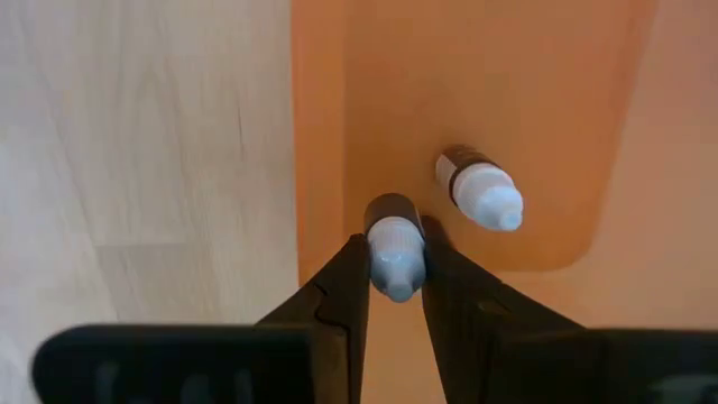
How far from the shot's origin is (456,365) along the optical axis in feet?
0.252

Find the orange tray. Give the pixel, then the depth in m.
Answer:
(527, 125), 0.136 m

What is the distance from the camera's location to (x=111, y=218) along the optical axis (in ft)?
0.465

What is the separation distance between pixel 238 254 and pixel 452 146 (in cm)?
9.6

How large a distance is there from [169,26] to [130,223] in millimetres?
76

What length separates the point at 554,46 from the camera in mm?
127

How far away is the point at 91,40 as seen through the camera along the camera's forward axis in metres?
0.121

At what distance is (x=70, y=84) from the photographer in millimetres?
125

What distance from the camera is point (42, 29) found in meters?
0.119

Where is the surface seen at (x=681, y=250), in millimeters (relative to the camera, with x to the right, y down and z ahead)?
(141, 21, 157)

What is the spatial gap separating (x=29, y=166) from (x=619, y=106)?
8.73 inches

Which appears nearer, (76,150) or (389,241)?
(389,241)

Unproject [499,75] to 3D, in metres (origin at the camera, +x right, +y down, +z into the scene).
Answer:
(0.050, -0.046, 0.130)

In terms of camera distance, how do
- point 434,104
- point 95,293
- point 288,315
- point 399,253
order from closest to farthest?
1. point 288,315
2. point 399,253
3. point 434,104
4. point 95,293

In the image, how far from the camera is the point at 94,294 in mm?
153

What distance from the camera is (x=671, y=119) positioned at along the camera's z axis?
0.452ft
